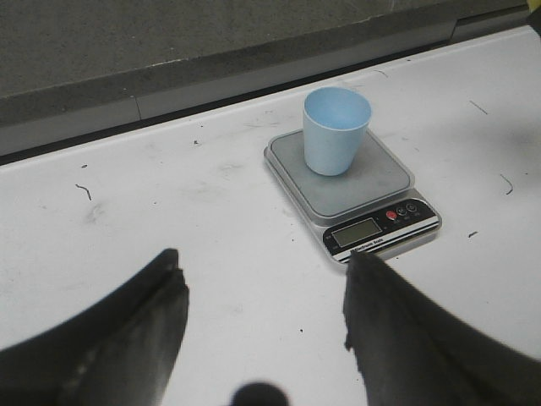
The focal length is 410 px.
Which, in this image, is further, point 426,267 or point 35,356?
point 426,267

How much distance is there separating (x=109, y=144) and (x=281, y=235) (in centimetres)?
27.7

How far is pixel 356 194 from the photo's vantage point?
0.477 m

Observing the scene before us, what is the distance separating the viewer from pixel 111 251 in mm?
457

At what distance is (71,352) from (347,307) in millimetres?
73

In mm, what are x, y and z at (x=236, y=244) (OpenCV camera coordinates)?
(-39, 68, 467)

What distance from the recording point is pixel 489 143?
0.602 m

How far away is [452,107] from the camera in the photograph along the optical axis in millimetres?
656

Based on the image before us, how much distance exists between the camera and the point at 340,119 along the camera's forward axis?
481 mm

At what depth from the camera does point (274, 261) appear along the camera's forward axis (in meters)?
0.454

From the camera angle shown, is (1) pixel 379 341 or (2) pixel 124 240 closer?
(1) pixel 379 341

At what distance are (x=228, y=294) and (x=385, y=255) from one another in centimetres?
17.5

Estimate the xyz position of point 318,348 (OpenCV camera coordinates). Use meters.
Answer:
(0.044, 0.155, 0.392)

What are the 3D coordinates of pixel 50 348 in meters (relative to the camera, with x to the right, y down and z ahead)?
(-0.036, 0.027, 0.069)

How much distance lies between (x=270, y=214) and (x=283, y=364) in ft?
0.570

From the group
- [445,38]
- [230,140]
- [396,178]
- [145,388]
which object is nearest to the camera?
[145,388]

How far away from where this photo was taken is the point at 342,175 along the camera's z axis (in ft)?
1.624

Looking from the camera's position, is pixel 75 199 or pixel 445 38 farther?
pixel 445 38

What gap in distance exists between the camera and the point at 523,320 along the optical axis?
16.47 inches

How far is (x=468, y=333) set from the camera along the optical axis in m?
0.077

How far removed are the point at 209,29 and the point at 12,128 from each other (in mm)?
292

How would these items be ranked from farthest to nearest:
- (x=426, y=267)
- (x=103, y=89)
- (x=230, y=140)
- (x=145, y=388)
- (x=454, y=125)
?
(x=454, y=125)
(x=230, y=140)
(x=103, y=89)
(x=426, y=267)
(x=145, y=388)

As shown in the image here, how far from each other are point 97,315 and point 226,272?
37.0 cm
